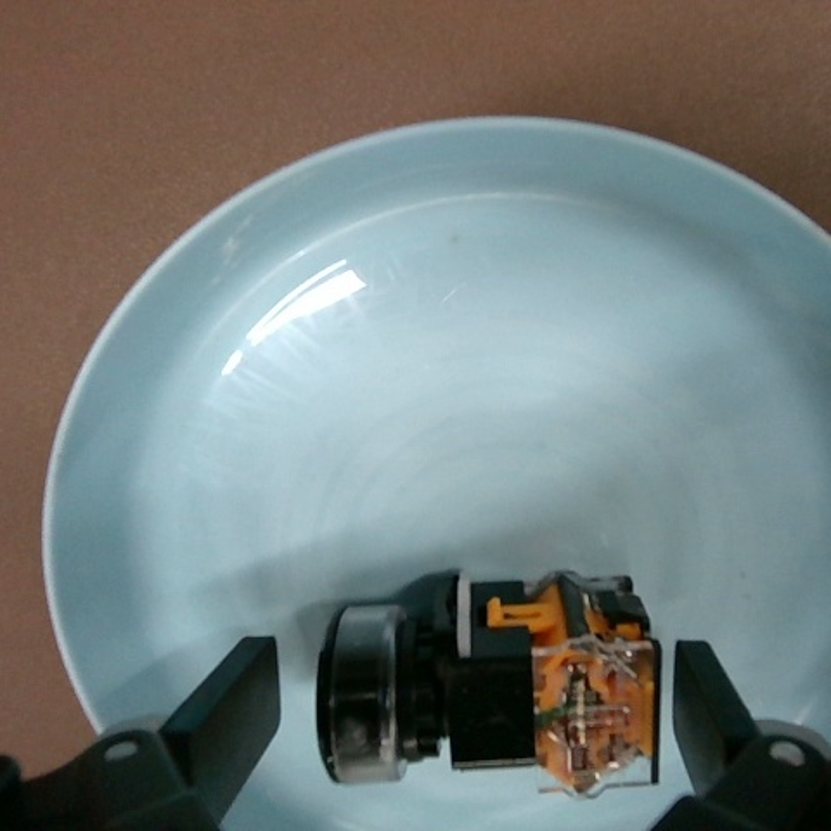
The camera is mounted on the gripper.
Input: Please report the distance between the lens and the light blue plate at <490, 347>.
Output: approximately 5 inches
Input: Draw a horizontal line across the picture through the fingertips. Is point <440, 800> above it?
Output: no
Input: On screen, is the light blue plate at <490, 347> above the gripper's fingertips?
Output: yes
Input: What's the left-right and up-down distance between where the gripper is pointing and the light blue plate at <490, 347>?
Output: right: 0 inches and up: 3 inches
